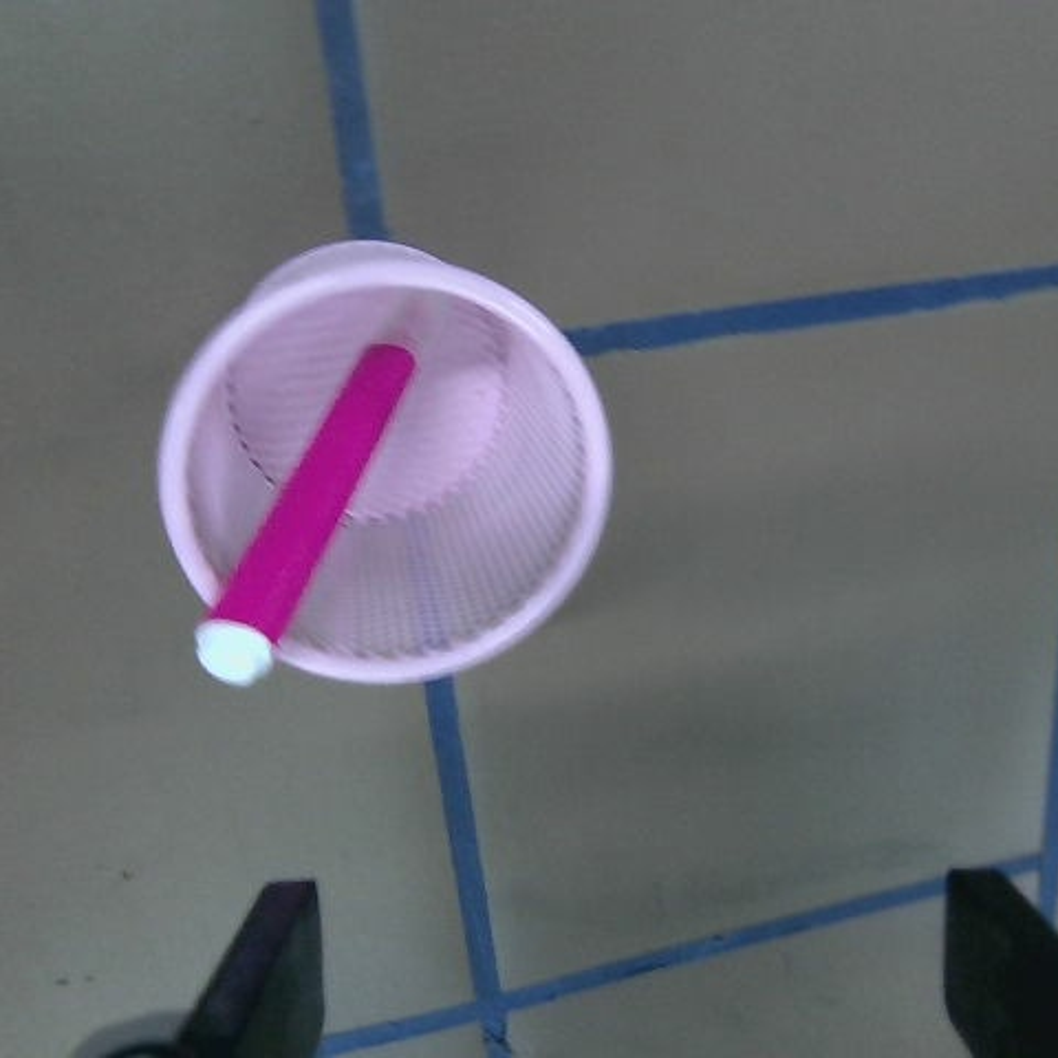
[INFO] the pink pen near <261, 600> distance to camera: 206 millimetres
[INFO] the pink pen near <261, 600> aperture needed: 14 millimetres
